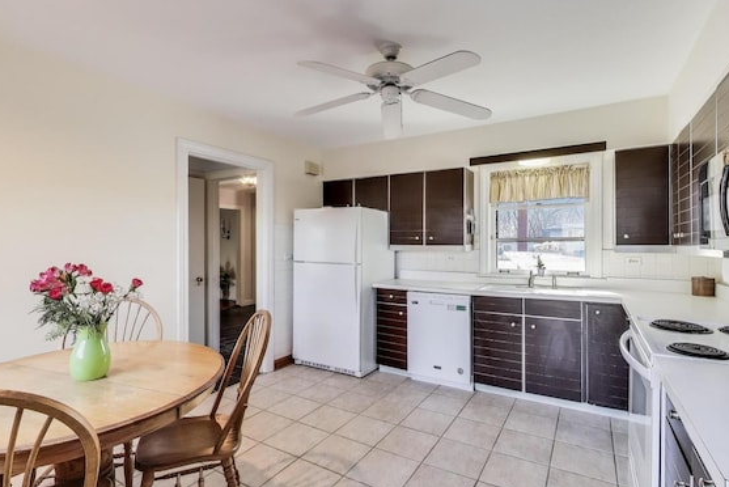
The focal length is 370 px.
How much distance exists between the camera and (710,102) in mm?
1749

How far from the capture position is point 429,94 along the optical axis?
2.26m

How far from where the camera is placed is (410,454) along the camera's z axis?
2.30 m

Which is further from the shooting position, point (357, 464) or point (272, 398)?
point (272, 398)

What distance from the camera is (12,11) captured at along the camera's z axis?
2.04 m

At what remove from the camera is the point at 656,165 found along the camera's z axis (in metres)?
2.75

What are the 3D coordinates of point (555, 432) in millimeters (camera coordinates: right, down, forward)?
(1361, 1347, 2510)

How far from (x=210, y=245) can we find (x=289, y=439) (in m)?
2.77

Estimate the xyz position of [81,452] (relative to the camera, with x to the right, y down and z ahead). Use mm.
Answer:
(-852, 633, 1127)

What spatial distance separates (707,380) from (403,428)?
1972 mm

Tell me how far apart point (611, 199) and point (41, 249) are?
4314 mm

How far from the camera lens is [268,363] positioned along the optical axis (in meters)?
3.84

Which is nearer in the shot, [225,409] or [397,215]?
[225,409]

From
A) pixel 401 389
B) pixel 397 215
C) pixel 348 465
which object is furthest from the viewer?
pixel 397 215

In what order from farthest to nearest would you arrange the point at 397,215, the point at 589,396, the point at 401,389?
the point at 397,215, the point at 401,389, the point at 589,396

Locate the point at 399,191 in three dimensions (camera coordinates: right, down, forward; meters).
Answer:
(0.39, -0.55, 4.01)

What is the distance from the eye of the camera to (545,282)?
347 cm

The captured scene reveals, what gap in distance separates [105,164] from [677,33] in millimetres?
3783

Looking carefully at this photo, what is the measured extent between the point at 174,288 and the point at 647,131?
4.19 m

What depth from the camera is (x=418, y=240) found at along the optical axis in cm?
390

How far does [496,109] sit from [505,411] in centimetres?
262

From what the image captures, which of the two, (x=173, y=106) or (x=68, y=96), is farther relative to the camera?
(x=173, y=106)

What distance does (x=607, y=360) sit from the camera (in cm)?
268
